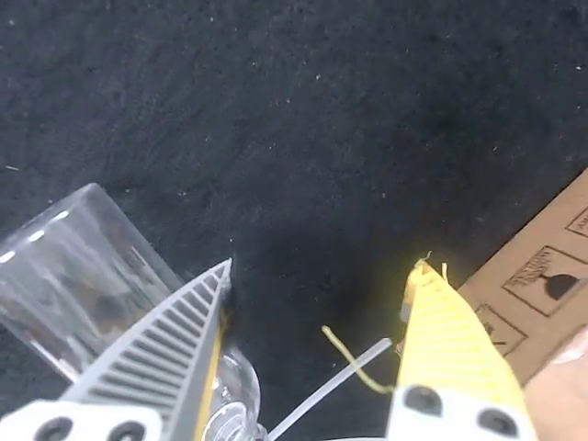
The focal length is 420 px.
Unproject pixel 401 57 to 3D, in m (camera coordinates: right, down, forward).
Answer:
(0.039, -0.053, 0.141)

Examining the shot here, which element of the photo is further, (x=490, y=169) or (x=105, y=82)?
(x=490, y=169)

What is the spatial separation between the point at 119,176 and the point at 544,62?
153mm

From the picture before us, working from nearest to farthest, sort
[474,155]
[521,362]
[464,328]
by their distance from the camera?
[464,328], [521,362], [474,155]

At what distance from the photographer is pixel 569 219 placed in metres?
0.148

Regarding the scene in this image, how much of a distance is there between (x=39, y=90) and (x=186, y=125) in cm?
4.4

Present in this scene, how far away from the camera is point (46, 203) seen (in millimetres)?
136

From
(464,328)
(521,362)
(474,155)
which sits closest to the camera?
(464,328)

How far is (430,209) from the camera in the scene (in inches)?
6.16

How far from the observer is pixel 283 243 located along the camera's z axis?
0.151m

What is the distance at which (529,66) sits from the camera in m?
0.148

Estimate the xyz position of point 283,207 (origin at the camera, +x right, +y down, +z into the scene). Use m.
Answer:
(0.000, -0.003, 0.148)

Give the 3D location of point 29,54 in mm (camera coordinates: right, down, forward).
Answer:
(-76, -48, 124)

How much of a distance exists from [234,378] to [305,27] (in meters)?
0.121

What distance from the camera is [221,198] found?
0.472 ft

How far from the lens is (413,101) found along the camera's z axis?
145 mm

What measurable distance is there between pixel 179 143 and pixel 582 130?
14.8 centimetres

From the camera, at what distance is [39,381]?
15.1cm

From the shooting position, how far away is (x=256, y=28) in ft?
0.433

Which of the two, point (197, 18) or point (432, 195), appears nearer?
point (197, 18)

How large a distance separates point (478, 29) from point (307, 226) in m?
0.089

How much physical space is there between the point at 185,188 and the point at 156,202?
1.1 cm

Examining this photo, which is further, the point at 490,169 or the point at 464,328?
the point at 490,169
